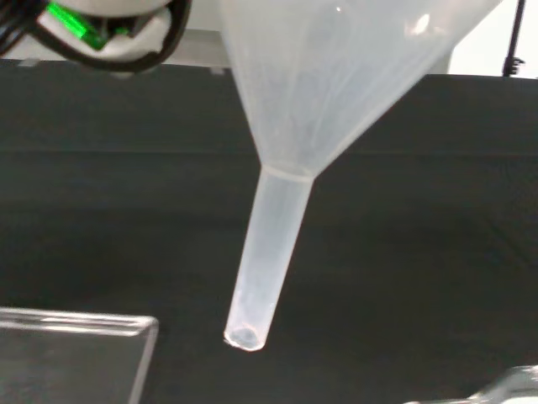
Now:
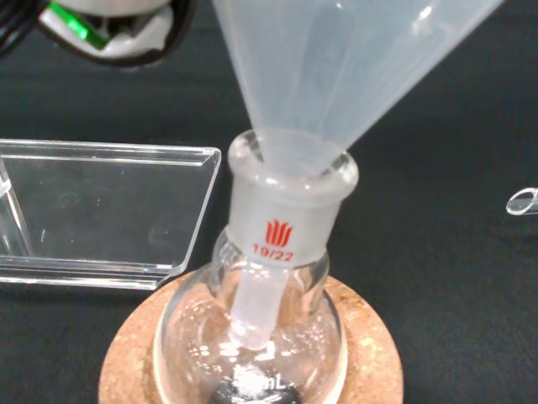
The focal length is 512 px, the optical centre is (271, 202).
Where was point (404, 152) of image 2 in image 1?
[311, 324]
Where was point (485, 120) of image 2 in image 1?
[393, 286]
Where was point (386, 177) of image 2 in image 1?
[289, 357]
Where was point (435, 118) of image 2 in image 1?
[346, 280]
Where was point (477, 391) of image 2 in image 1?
out of view
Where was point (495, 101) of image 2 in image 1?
[405, 261]
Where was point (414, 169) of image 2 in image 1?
[317, 348]
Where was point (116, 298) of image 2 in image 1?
out of view
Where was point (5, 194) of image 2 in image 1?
out of view
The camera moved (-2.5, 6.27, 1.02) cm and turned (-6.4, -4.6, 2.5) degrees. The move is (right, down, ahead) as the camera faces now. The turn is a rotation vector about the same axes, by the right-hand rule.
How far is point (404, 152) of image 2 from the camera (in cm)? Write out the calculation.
Match in image 1: (311, 324)
Lens distortion: small
With the camera's turn undone = (311, 324) rotated by (6.4, 4.6, -2.5) degrees = (356, 263)
Disparity in y = 263 - 152 = 111 px
Pixels from centre = 263 - 202 = 61 px
Depth = (focal length * move down - pixels from centre * move ahead) / disparity = (512 * 6.27 - 61 * 1.02) / 111 = (3210.24 - 62.22) / 111 = 3148.02 / 111 = 28.4 cm
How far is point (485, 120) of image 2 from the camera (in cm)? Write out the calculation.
Match in image 1: (393, 286)
Lens distortion: small
With the camera's turn undone = (393, 286) rotated by (6.4, 4.6, -2.5) degrees = (438, 223)
Disparity in y = 223 - 120 = 103 px
Pixels from centre = 223 - 202 = 21 px
Depth = (focal length * move down - pixels from centre * move ahead) / disparity = (512 * 6.27 - 21 * 1.02) / 103 = (3210.24 - 21.42) / 103 = 3188.82 / 103 = 31.0 cm
